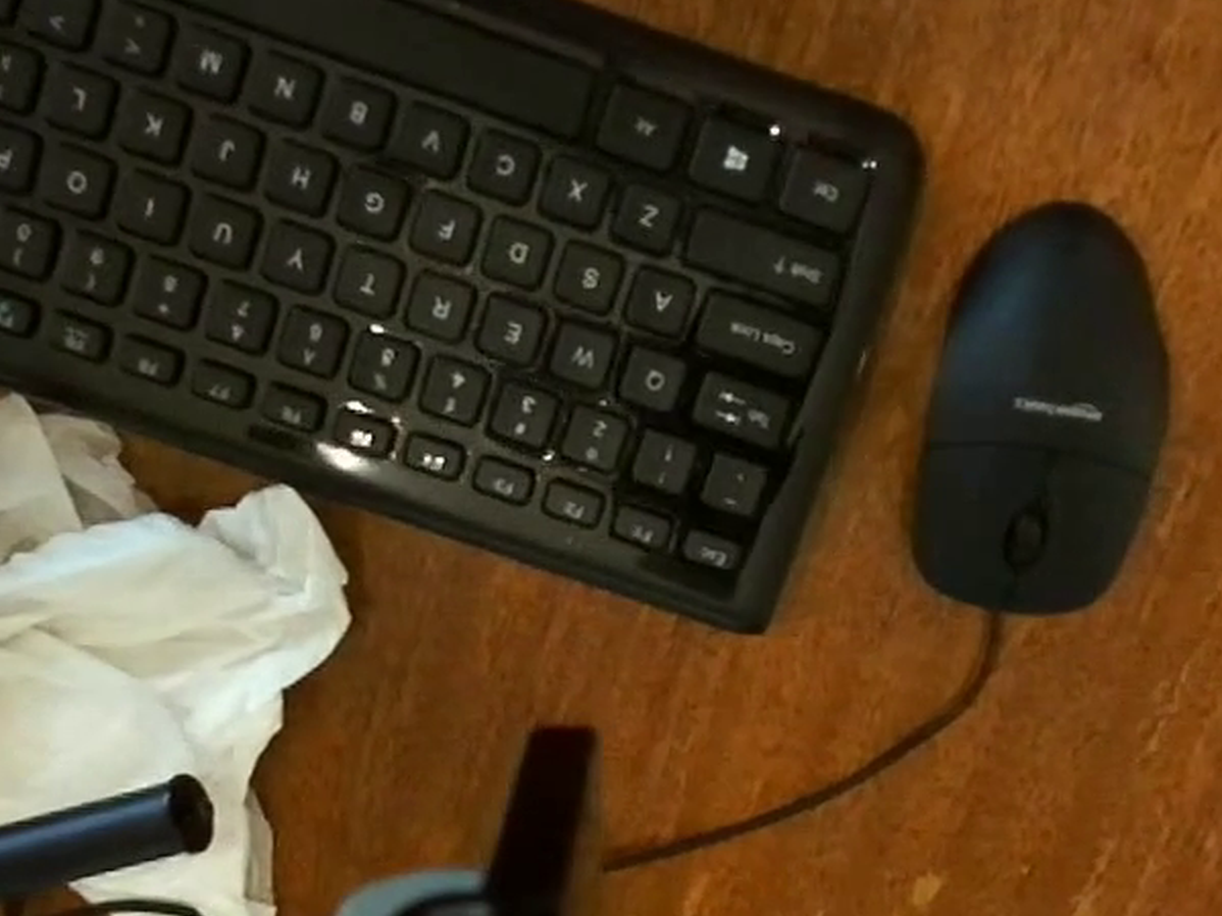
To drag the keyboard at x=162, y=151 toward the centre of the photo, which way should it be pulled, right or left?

right

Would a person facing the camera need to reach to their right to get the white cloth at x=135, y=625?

yes

